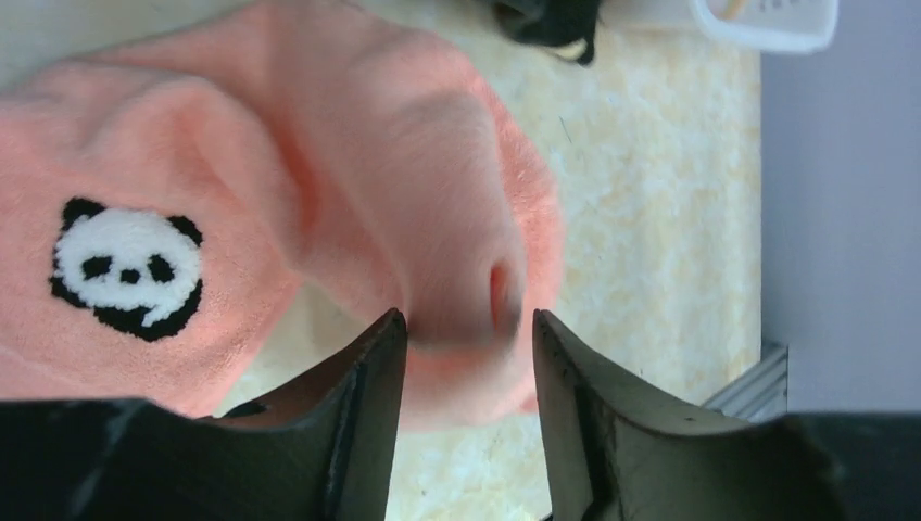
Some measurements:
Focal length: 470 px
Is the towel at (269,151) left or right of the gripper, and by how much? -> left: 9.6cm
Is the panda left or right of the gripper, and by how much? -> left: 16.0cm
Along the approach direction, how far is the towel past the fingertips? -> 10.4cm
